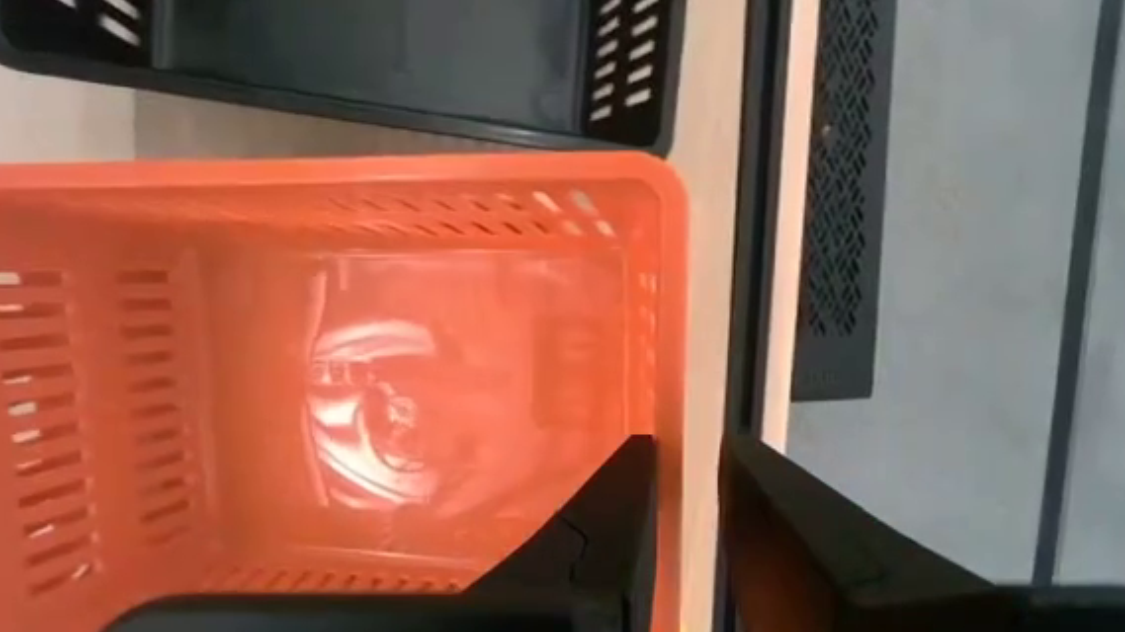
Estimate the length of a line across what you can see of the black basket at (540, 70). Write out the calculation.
Real span ≈ 14.8 cm
Opposite edges: (30, 73), (677, 73)
Span in the image = 677 - 30 = 647 px
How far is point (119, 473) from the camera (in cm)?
16.1
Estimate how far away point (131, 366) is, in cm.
16.4
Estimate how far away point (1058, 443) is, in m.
1.578
